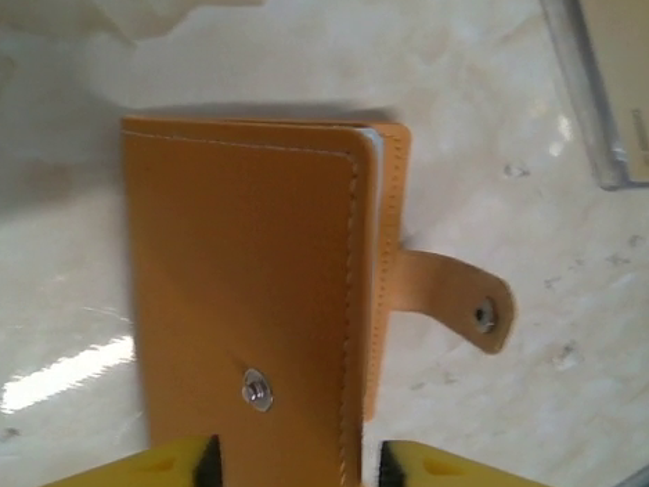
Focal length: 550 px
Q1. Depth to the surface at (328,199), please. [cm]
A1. Approx. 8.3 cm.

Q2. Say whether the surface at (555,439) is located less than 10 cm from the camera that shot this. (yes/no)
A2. No.

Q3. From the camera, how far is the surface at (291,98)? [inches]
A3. Approx. 6.0 in.

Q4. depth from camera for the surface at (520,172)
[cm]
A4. Approx. 19.6 cm.

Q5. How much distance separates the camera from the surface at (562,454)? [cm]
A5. Approx. 26.2 cm.

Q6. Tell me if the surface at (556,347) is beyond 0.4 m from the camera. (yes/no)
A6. No.

